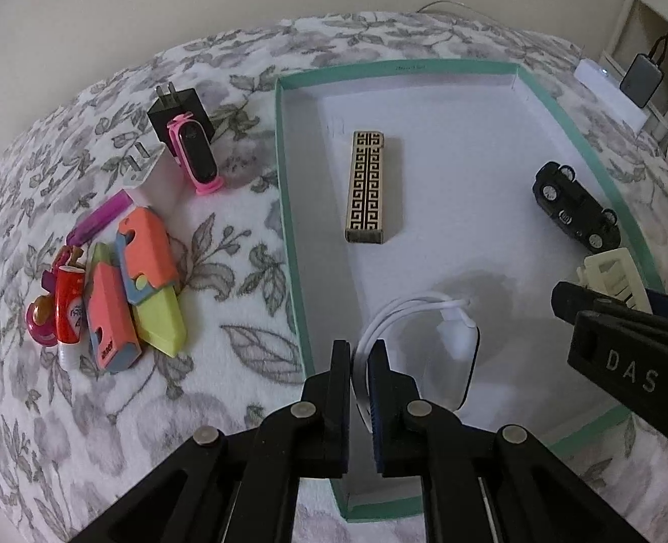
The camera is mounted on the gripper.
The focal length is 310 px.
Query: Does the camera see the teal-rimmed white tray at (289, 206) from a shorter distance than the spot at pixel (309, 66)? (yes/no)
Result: yes
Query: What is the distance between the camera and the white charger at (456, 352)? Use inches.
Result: 4.5 inches
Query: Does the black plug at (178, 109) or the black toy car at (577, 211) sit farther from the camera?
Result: the black plug
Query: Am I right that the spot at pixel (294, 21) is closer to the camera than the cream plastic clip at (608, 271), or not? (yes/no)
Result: no
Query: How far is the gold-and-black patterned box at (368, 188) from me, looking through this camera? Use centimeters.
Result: 17.8 centimeters
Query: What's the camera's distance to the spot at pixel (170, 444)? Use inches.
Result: 5.8 inches
